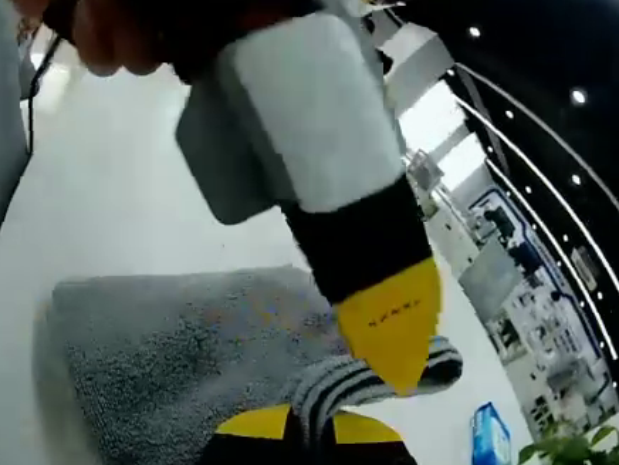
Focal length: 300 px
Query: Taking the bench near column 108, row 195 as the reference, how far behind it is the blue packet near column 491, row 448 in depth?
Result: 4.0 in
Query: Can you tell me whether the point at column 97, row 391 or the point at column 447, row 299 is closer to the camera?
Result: the point at column 97, row 391
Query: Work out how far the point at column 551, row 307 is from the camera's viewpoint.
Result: 154.9 in
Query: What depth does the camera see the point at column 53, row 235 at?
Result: 5.9 in
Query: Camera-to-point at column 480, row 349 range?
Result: 27.6 in
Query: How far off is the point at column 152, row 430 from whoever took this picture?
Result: 4.5 in
